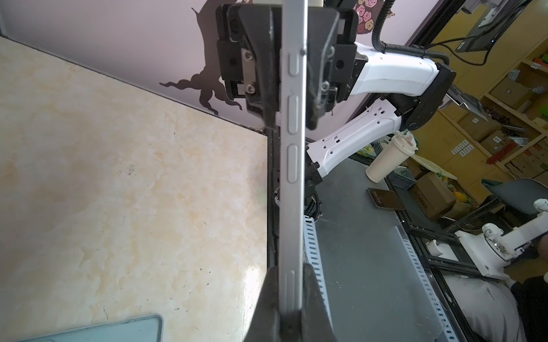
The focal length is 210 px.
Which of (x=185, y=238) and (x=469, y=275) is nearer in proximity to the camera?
(x=185, y=238)

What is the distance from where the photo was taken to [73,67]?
54.1 cm

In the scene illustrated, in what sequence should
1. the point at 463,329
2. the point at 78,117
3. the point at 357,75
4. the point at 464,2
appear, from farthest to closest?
1. the point at 463,329
2. the point at 464,2
3. the point at 78,117
4. the point at 357,75

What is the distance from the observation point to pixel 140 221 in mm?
380

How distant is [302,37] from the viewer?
62 millimetres

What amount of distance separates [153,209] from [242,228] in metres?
0.173

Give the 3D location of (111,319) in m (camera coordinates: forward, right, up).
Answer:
(0.293, -0.211, -0.181)

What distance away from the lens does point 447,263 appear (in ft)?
2.139

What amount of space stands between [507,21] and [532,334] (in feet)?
2.857

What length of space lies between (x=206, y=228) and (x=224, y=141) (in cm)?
26.0

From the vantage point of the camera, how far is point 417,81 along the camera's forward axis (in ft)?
1.047

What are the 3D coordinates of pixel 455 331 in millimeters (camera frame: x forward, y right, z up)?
(516, 459, -380)

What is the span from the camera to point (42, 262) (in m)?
0.300

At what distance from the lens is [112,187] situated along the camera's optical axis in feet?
1.302

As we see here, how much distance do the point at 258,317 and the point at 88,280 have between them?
35.9 cm

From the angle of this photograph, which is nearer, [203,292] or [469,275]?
[203,292]

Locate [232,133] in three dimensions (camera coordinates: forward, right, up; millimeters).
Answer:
(643, -125, 108)

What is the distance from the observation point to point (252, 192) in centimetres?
52.9

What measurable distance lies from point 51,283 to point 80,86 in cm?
42.8

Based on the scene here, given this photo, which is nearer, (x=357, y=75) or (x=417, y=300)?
(x=357, y=75)

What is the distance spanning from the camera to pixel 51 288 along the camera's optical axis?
0.289 metres

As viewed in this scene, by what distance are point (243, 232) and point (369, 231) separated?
1.299ft

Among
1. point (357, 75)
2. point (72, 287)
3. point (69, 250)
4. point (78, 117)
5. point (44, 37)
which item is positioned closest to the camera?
point (357, 75)
